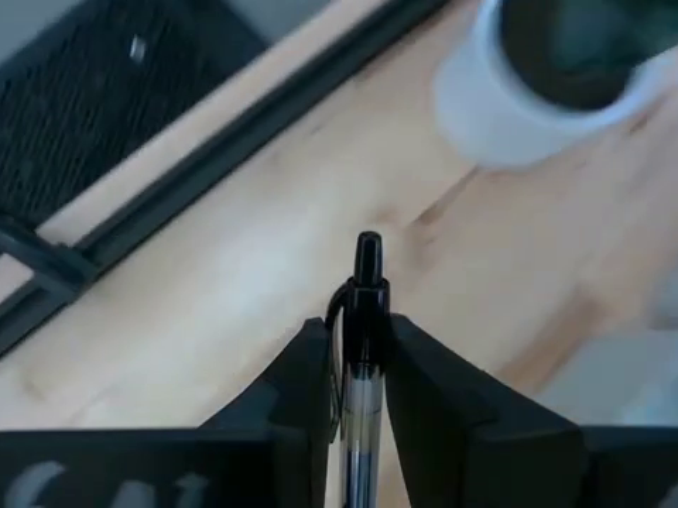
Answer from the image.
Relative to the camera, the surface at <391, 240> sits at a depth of 29.0 cm.
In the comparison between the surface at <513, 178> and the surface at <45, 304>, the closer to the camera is the surface at <45, 304>.
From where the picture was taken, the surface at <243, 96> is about 27.9 cm away.
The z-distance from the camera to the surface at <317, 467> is 6.5 cm.
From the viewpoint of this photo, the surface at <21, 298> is 23.7 cm away.
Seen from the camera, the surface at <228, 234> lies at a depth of 27.4 cm.
